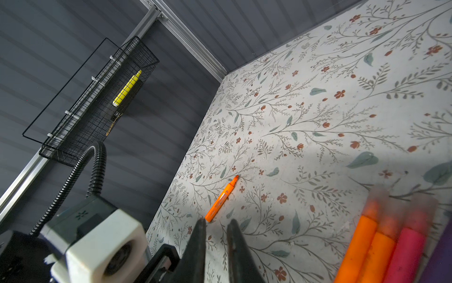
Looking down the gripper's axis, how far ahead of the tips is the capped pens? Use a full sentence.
Along where the gripper points, the separation between its tips and the capped pens is 32 mm.

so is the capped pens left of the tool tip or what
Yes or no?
No.

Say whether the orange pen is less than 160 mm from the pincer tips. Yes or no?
No.

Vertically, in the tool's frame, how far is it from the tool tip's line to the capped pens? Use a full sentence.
The up/down move of the end effector in its own frame that lines it up with the capped pens is 70 mm down.

